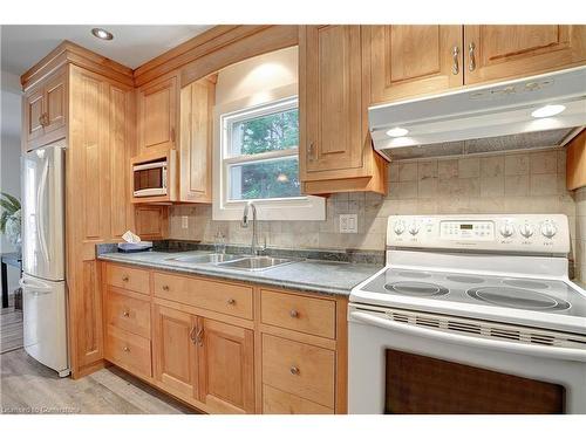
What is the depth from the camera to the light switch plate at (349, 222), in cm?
173.5
